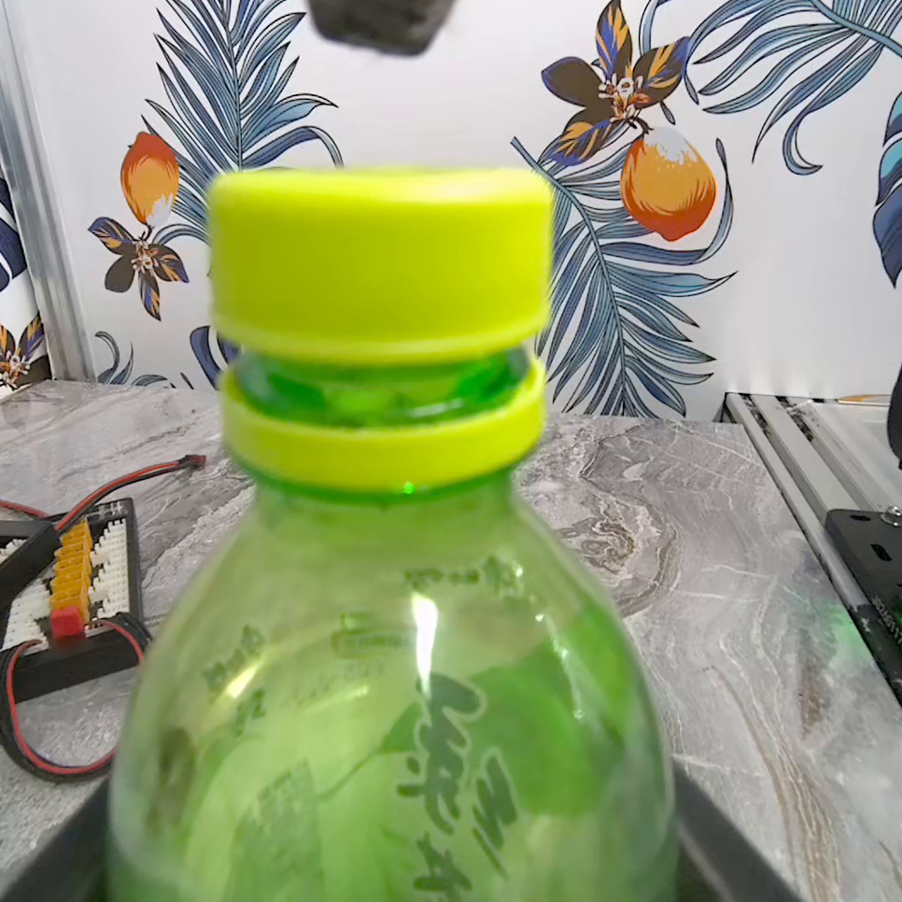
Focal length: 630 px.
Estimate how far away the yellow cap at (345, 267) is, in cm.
6.3
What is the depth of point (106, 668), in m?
0.290
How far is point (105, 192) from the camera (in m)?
0.686
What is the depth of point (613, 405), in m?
0.625
